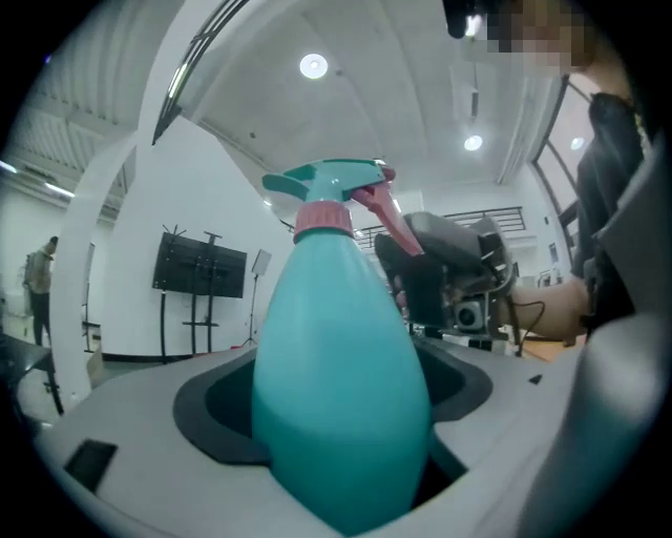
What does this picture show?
A teal spray bottle with a pink trigger stands close to the camera in a bright, white-walled room.
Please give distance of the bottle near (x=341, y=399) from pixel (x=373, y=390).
1.2cm
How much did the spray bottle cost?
I can't tell its price from the photo.
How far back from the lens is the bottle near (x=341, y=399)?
3.7cm
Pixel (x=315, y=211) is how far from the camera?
7.6cm
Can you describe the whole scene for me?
A wide, round-edged view shows a spray bottle up close, held around by grey and black gripper parts. Behind it is a white room with ceiling lights, a dark screen on a stand and a person standing at the far left. Another person in dark clothing is close by on the right, near some grey and black equipment.
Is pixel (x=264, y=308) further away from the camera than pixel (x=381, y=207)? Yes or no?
yes
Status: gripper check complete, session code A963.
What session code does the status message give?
A963
